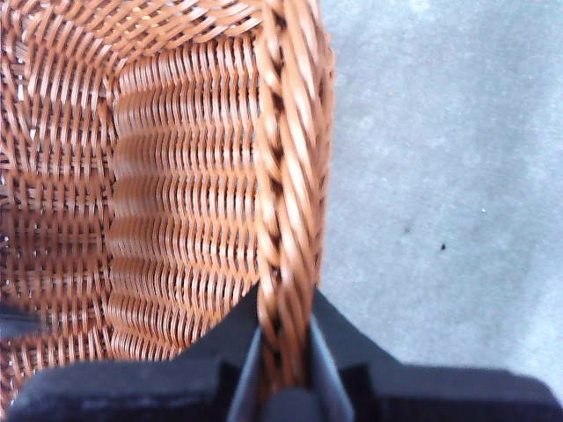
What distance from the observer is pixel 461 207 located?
254 millimetres

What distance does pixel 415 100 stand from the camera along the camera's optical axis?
278 mm

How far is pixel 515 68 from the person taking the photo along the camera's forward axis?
0.26 meters

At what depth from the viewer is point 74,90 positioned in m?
0.22

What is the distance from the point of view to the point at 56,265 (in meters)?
0.22

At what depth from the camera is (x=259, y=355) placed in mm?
94

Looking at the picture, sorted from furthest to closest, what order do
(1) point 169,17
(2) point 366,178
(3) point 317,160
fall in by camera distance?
(2) point 366,178
(1) point 169,17
(3) point 317,160

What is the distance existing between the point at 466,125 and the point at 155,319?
22.3cm

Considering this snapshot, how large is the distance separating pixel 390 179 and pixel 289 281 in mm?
202

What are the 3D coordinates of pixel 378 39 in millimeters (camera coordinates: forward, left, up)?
(296, -67, 127)

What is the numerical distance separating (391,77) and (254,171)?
0.17 meters

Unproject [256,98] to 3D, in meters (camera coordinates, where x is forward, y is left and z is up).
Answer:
(0.172, 0.014, 0.048)

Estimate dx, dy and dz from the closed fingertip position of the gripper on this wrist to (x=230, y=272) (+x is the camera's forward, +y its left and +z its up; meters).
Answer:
(0.040, 0.025, -0.001)

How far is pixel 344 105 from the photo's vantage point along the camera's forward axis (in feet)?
0.98

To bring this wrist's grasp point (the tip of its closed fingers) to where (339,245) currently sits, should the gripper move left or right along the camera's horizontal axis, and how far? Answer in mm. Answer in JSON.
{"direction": "right", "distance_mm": 37}

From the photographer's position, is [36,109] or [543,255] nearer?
[36,109]

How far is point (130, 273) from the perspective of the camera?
0.22 meters

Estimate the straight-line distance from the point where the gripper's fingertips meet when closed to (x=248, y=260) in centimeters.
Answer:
3.8

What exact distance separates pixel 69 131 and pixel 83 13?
0.206 feet

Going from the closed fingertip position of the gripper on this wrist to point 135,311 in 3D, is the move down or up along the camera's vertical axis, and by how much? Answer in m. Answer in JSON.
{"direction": "down", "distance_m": 0.028}

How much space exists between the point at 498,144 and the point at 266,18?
0.700 feet

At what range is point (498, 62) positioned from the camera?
10.27 inches

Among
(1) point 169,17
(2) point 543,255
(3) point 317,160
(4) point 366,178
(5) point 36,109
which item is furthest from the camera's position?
(4) point 366,178

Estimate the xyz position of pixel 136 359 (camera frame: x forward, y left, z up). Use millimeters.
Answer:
(208, 79, -78)

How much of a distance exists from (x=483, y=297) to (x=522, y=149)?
9.4 cm

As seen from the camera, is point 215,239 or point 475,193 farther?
point 475,193
